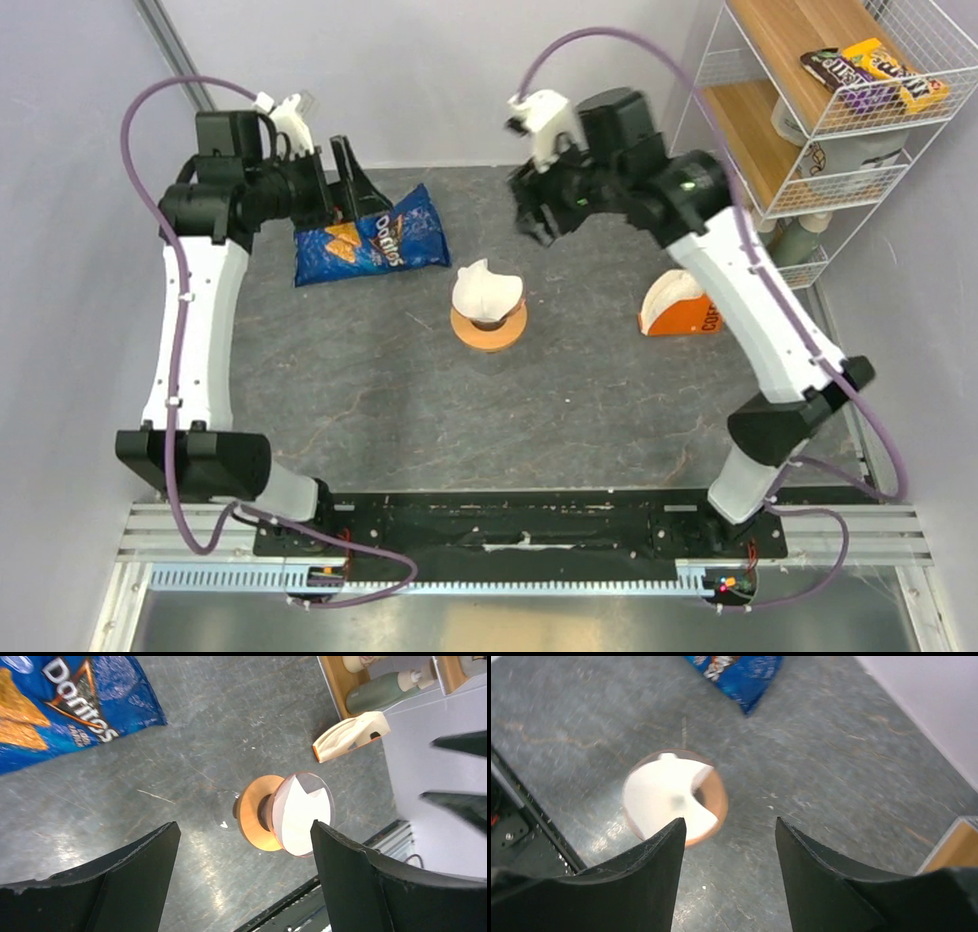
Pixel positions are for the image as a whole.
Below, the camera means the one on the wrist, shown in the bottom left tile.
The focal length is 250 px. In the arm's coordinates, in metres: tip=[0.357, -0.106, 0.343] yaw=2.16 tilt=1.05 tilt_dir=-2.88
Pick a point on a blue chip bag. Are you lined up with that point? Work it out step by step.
Blue chip bag: at (68, 707)
Where the gripper would land, going straight down: (154, 818)
Gap right in the image ≈ -0.130 m
Gap up in the image ≈ 0.163 m
Image right, in the arm's axes = (cos(yaw), sin(yaw)) = (cos(2.16), sin(2.16)) = (-0.556, 0.831)
Image up, in the arm's axes = (-sin(yaw), cos(yaw)) = (-0.831, -0.556)
Move = gap right × image right + gap up × image up = -0.130 × (-0.556, 0.831) + 0.163 × (-0.831, -0.556) = (-0.063, -0.199) m
New position = tip + move = (0.357, -0.106) + (-0.063, -0.199) = (0.294, -0.305) m
Length of the move = √((-0.063)² + (-0.199)²) = 0.209 m
Lined up (within 0.02 m)? 0.209 ≥ 0.02, so no
